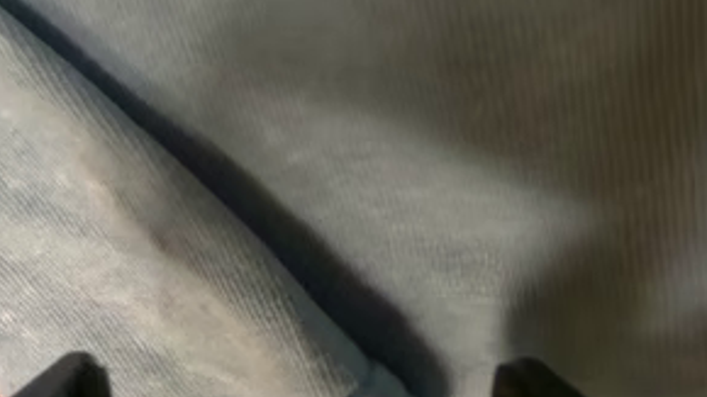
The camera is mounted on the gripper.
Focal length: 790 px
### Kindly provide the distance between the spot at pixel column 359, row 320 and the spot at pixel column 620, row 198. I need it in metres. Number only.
0.041

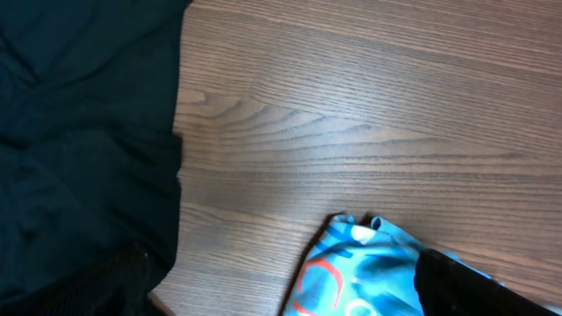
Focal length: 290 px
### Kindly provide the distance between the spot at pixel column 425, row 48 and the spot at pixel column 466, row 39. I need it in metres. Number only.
0.048

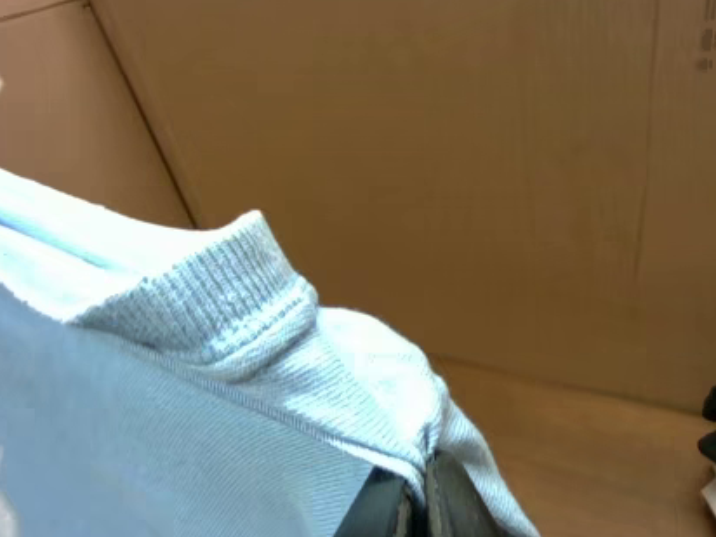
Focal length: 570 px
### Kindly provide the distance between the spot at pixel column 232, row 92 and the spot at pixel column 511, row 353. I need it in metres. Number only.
0.608

